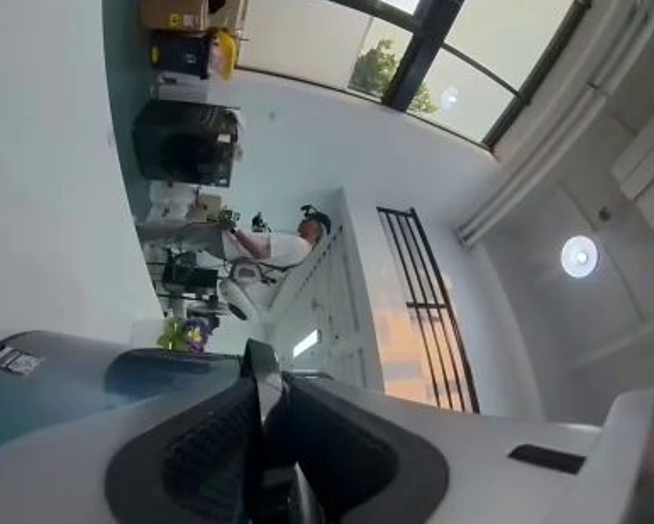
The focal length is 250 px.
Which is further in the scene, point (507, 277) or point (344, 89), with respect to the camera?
point (507, 277)

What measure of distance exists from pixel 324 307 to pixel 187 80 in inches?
130.38

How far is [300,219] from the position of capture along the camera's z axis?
3826mm

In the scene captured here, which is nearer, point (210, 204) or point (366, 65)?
point (366, 65)

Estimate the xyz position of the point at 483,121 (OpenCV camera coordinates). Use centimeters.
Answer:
(224.3, -189.0, 312.7)

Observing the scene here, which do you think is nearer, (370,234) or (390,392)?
(390,392)

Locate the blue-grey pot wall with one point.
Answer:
(12, 402)

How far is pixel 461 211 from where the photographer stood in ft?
13.58

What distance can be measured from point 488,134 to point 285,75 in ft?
9.69

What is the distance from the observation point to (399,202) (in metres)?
3.82

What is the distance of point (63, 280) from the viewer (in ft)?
0.58

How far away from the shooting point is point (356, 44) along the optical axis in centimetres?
219.9

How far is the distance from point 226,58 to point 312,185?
6.276 feet

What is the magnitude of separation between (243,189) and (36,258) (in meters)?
3.30

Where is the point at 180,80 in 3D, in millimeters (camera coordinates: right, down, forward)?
(-1329, -1758, 1854)

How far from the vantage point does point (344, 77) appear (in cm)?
247.9

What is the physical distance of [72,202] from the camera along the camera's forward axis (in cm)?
17.9

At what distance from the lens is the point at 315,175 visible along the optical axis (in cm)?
319.2
